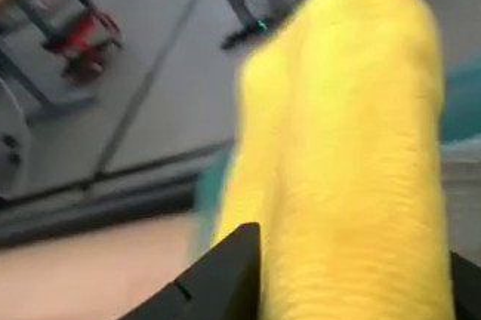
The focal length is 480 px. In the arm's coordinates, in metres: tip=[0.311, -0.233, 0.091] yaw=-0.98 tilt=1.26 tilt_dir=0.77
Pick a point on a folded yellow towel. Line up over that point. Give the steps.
Folded yellow towel: pixel (351, 171)
Where the gripper would land: (318, 240)
Error right in the image ≈ 0.016 m
Error up in the image ≈ -0.008 m, after correcting for the viewing angle (in raw pixels, the point is above the landing spot)
Image right, in the arm's axes = (cos(yaw), sin(yaw)) = (cos(-0.98), sin(-0.98)) = (0.557, -0.830)
Image up, in the arm's axes = (-sin(yaw), cos(yaw)) = (0.830, 0.557)
Move = error right · image right + error up · image up = 0.016 · (0.557, -0.830) + (-0.008) · (0.830, 0.557) = (0.002, -0.018) m
Goal = tip + move = (0.311, -0.233) + (0.002, -0.018) = (0.313, -0.251) m
Length of the move = √(0.002² + (-0.018)²) = 0.018 m
Lined up to begin with (within 0.02 m)? 0.018 < 0.02, so yes
